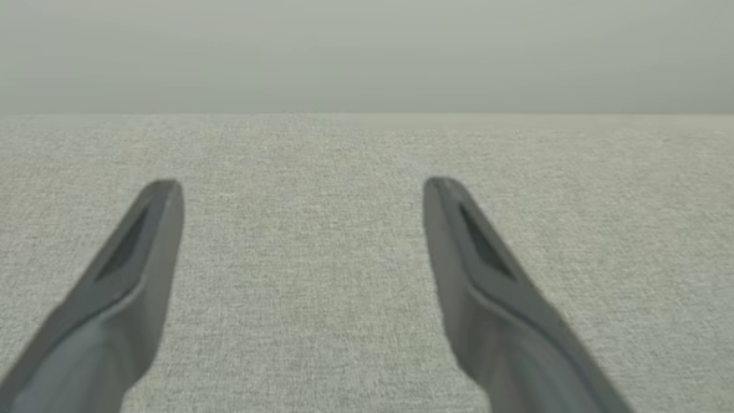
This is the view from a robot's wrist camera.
(1) Looking at this photo, what's the depth of the point at (193, 67)? In inches, please. Format: JSON
Solution: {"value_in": 25.9}
(2) Distance to the point at (230, 9) exceeds distance to the point at (47, 152) by how much? In inches, please. Format: JSON
Solution: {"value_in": 9.7}
(3) Quick sanity check: the point at (387, 174) more than 7 inches out from the camera? Format: JSON
Solution: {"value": true}
(4) How far is the point at (712, 128) from where the picture was taken? In inches, please. Format: JSON
Solution: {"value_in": 19.7}
(5) Can you tell how far the point at (355, 45) is from the camera? In inches, please. Format: JSON
Solution: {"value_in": 26.0}
(6) depth from camera for the point at (273, 372)
In inches, please. Format: JSON
Solution: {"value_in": 10.0}
(7) Tell me how far it is between the point at (47, 152) and the point at (230, 9). In inches, please. Format: JSON
Solution: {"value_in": 12.2}
